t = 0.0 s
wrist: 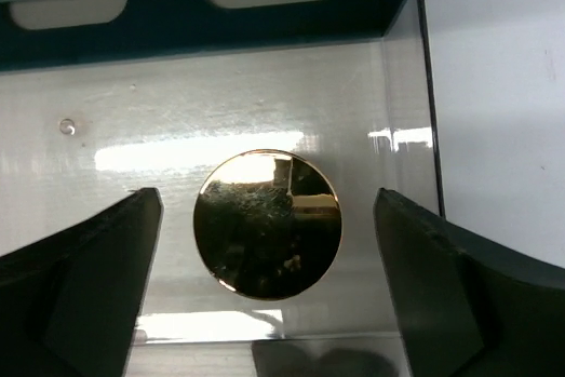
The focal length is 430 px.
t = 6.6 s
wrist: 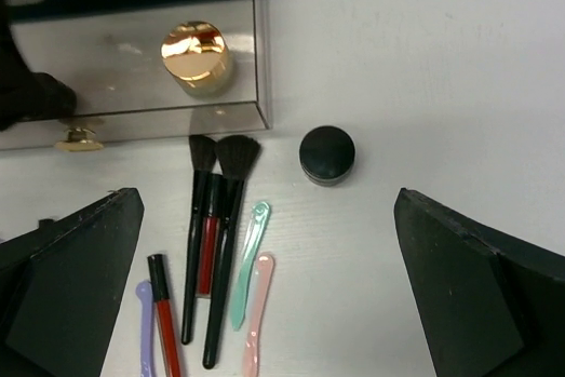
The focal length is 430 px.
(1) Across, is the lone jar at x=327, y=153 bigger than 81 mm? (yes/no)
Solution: No
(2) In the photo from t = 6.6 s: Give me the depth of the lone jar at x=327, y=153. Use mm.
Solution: Approx. 344 mm
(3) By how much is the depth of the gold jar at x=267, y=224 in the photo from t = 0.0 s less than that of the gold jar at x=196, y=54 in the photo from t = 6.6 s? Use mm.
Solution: 207 mm
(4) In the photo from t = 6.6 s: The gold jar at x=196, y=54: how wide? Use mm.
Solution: Approx. 54 mm
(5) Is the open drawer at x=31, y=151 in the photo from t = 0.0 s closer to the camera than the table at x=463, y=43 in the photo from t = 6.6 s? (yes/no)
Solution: Yes
